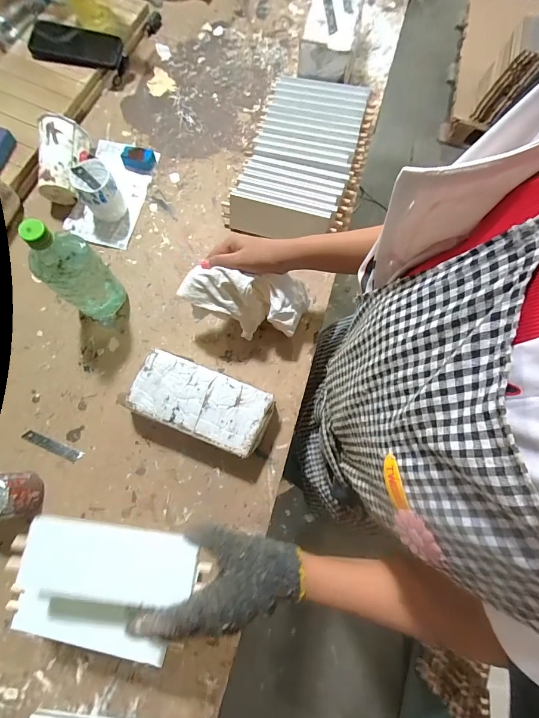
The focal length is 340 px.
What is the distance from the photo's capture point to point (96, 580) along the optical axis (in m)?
0.347

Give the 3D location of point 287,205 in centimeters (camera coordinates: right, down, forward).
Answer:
(3.1, -26.8, 58.7)

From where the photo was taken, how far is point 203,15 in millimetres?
871

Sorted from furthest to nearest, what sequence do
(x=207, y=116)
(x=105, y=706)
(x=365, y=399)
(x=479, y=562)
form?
1. (x=207, y=116)
2. (x=105, y=706)
3. (x=365, y=399)
4. (x=479, y=562)

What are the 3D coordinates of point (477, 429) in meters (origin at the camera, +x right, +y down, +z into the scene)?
(0.118, 0.040, 0.192)

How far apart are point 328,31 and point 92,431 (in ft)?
2.825

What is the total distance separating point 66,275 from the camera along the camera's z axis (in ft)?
1.500

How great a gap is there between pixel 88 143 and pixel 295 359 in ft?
1.949

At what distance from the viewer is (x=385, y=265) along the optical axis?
0.313m

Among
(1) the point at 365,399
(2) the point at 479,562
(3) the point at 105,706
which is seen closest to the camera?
(2) the point at 479,562

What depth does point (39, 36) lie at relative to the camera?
2.475ft

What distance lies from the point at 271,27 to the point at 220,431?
1009 mm

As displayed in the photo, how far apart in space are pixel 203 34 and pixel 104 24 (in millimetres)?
227

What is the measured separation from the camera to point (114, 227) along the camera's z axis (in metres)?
0.654

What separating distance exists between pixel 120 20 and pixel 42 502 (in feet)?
3.541

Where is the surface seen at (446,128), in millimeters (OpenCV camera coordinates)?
(1006, -1310, 1916)

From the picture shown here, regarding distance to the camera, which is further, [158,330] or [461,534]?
[158,330]

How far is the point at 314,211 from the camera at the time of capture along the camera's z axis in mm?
581

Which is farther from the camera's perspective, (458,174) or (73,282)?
(73,282)

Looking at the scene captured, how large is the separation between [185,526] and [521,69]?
7.471ft

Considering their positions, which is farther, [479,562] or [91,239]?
[91,239]

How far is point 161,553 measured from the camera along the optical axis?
0.361 m

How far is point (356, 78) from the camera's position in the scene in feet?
2.530
